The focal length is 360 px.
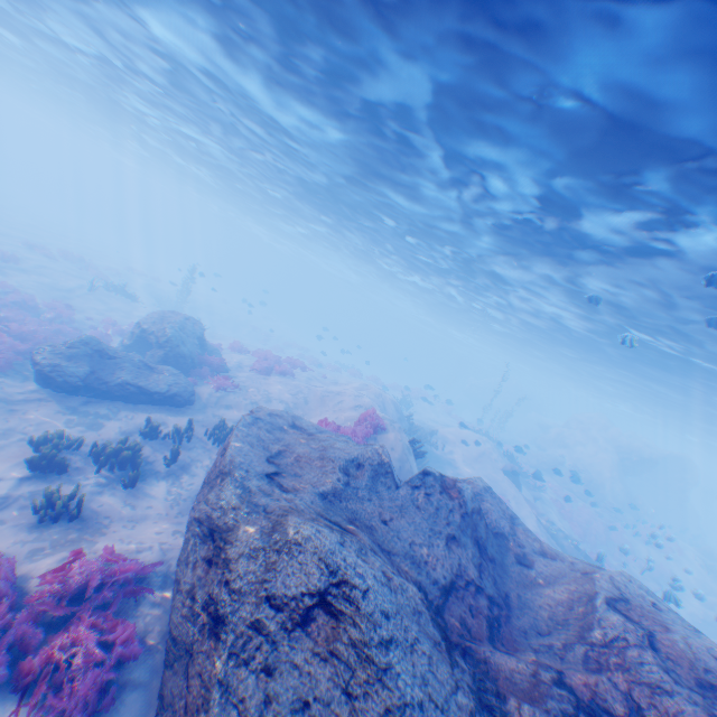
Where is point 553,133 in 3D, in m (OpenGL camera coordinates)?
(4.79, 5.51, -8.79)

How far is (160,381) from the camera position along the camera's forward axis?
539 inches

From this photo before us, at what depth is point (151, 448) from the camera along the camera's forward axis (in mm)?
11398

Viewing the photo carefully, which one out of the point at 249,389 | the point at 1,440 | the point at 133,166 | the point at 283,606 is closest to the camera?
the point at 283,606

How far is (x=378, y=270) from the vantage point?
132ft

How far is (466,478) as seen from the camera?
424 inches

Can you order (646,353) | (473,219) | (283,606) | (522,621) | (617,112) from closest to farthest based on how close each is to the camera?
(283,606)
(522,621)
(617,112)
(473,219)
(646,353)

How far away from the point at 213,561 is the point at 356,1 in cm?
1155

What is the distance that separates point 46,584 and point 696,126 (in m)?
14.3

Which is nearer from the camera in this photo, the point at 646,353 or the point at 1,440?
the point at 1,440

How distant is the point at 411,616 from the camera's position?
15.6ft

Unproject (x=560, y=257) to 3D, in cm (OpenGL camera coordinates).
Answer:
(843, 423, -1495)

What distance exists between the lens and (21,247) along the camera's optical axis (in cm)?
2684

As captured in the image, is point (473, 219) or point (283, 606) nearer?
point (283, 606)

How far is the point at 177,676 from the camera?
492 centimetres

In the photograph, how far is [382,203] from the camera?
19219 mm

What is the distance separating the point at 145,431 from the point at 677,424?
51.3 metres

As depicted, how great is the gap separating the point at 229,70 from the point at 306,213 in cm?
1696

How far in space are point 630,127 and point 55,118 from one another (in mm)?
72351

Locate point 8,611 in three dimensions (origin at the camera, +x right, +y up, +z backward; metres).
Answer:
(-5.13, -3.71, -5.26)

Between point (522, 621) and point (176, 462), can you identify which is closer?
point (522, 621)

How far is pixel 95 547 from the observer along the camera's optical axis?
6941mm

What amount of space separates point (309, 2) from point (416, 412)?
30.2 meters
